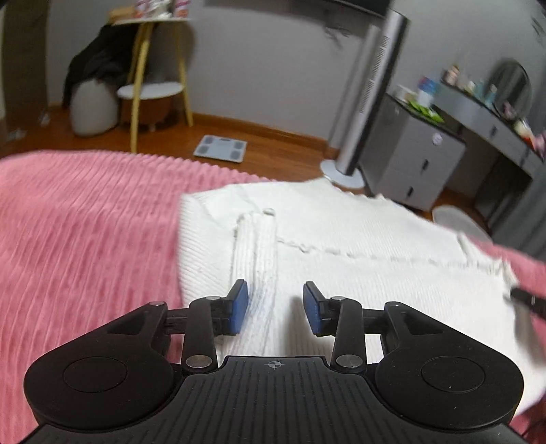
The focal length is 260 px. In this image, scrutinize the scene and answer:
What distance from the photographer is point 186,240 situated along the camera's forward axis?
0.622ft

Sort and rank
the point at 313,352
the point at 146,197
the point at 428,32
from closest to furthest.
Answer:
1. the point at 313,352
2. the point at 146,197
3. the point at 428,32

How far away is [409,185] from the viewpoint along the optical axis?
1.187m

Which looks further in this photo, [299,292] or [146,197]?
[146,197]

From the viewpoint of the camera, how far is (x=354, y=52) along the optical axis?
45.48 inches

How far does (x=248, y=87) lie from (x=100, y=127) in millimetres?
943

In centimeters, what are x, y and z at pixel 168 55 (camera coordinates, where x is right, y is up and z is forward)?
(-63.5, 102.2, 118.3)

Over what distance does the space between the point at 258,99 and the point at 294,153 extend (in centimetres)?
40.7

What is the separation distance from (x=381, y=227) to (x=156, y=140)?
1.373m

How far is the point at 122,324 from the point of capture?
0.246 feet

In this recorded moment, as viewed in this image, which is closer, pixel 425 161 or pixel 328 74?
pixel 425 161

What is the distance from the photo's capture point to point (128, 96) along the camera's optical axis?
3.406 feet

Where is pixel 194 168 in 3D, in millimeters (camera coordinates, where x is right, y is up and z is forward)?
(-96, 69, 292)

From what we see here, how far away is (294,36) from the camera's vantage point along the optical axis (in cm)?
113.6

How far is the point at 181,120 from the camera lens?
1499 millimetres

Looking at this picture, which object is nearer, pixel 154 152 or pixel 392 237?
pixel 392 237

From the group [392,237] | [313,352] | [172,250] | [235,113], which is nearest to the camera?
[313,352]

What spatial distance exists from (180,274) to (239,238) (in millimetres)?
53

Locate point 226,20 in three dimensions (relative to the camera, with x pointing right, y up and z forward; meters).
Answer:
(-0.270, 1.164, 1.079)

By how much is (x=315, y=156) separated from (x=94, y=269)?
1.487 meters

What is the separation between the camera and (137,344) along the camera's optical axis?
0.063m

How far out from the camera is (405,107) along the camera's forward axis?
3.281 feet

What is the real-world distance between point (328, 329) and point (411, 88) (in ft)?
5.075
